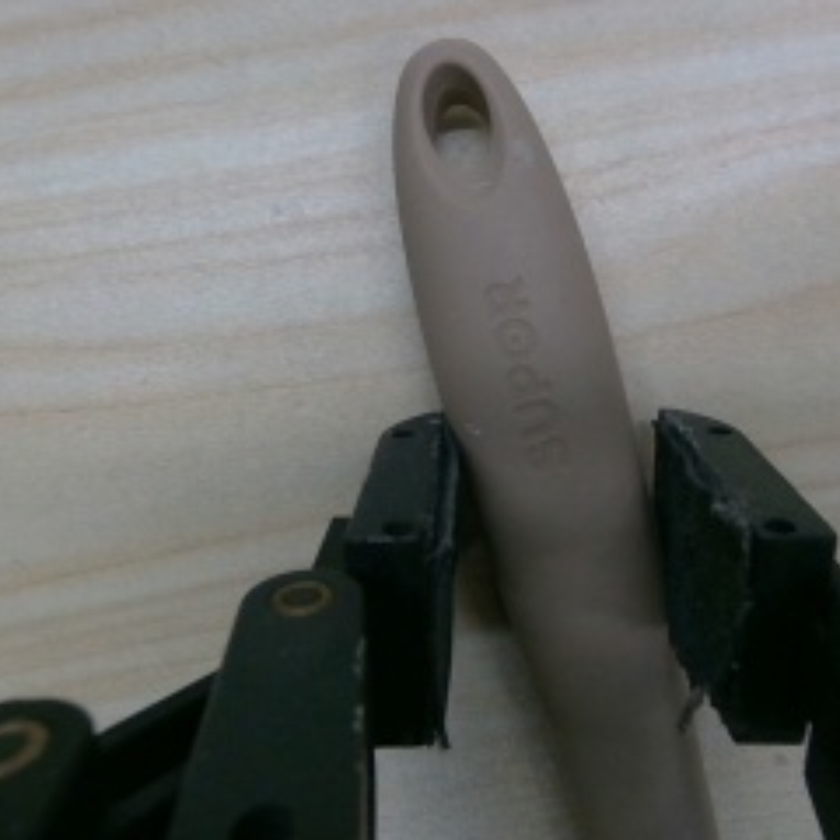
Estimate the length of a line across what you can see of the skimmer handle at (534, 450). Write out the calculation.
True span ≈ 2.0 cm
Opposite edges: (470, 469), (631, 423)
Apparent span = √((631 - 470)² + (469 - 423)²) = 167 px
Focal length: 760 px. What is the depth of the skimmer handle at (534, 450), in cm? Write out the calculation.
Distance from the camera = focal length · true span / apparent span = 760 · 2.0 / 167 = 9.1 cm
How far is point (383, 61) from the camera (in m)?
0.110
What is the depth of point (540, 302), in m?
0.086
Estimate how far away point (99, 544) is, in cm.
11.3
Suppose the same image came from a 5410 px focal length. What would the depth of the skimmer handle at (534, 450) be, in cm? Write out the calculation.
Distance from the camera = focal length · true span / apparent span = 5410 · 2.0 / 167 = 64.8 cm
